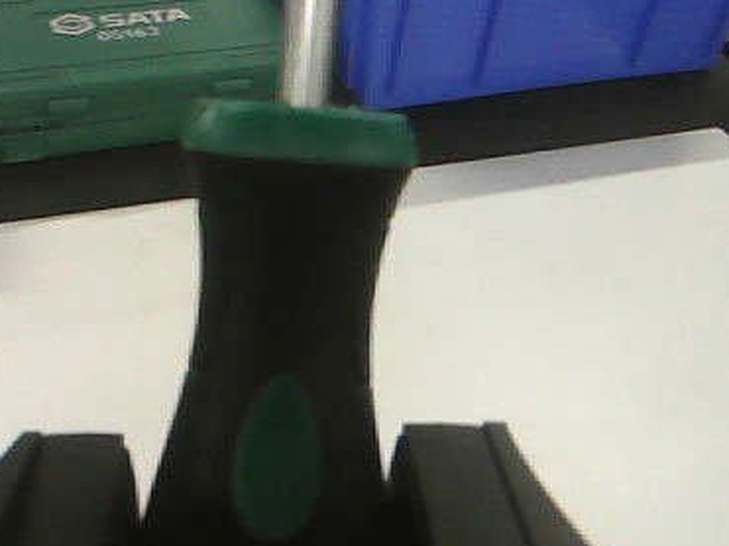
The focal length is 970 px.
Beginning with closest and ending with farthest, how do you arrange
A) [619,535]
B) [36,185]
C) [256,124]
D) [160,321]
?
[256,124] < [619,535] < [160,321] < [36,185]

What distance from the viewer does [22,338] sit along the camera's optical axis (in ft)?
2.476

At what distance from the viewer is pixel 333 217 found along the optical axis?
0.315 feet

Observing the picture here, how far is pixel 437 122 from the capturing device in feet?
3.367

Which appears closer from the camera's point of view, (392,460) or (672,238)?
(392,460)

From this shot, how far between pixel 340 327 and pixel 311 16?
2.163 feet

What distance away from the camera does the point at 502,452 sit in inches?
4.21

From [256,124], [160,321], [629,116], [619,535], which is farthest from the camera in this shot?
[629,116]

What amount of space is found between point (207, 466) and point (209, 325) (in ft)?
0.047

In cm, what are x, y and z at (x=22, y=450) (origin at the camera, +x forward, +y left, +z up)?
(10.4, 3.8, -2.0)

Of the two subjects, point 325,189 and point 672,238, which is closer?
point 325,189

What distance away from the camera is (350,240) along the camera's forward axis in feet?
0.322

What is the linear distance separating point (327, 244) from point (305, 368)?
13 mm

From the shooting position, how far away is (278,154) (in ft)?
0.302

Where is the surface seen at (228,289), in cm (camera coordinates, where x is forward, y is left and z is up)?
(9.9, 1.4, -0.2)

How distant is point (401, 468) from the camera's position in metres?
0.105

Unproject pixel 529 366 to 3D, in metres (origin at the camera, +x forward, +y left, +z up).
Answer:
(0.798, -0.131, -0.075)

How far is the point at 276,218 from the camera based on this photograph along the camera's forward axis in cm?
9.5

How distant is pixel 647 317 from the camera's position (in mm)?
863

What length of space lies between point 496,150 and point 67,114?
44.4 centimetres

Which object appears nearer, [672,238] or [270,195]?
[270,195]

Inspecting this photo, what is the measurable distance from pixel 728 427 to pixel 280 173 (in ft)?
2.438

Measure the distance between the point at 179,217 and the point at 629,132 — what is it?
1.667 feet
